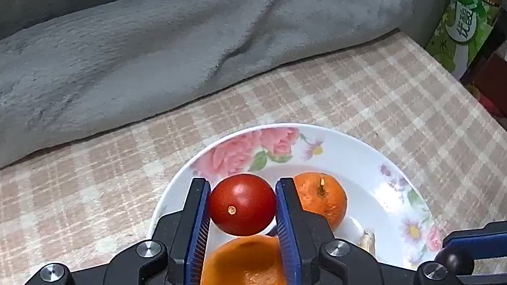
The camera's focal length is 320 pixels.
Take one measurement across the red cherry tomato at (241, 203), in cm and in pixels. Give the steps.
True size ≈ 2.3 cm
Edges: (241, 173), (241, 235)
Size in the image = 235 - 173 = 62 px
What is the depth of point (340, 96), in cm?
29.1
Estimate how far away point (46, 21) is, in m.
0.197
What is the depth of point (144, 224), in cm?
18.8
